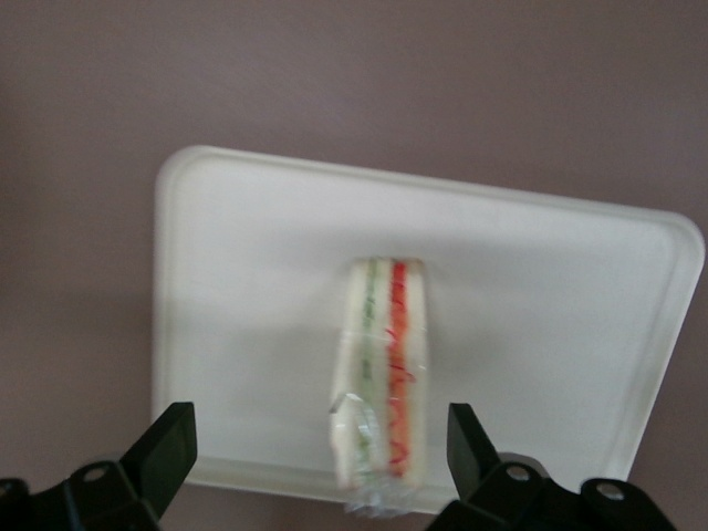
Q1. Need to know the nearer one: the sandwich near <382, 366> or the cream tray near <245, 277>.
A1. The sandwich

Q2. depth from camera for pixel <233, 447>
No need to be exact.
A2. Roughly 35 centimeters

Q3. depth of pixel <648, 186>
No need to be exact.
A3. Roughly 29 centimeters

